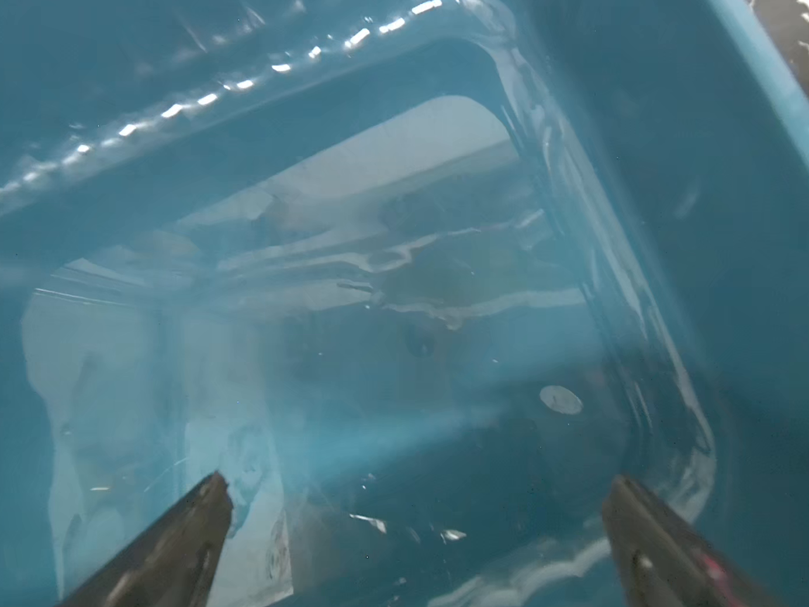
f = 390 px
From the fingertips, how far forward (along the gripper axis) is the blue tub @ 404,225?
3.5 inches
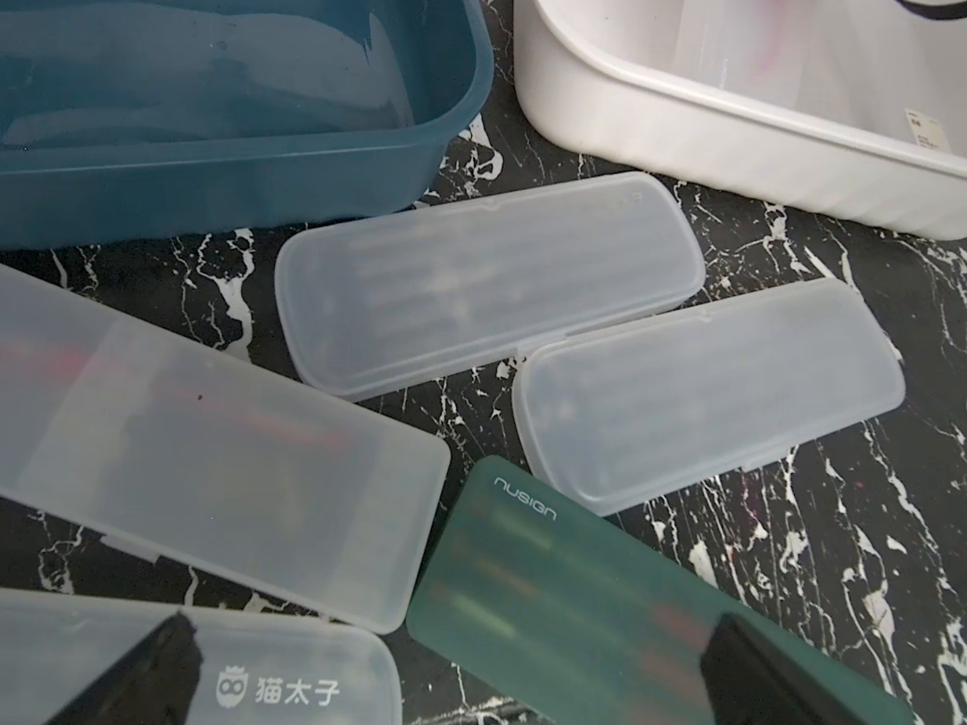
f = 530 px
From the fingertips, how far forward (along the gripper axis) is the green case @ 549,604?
2.8 inches
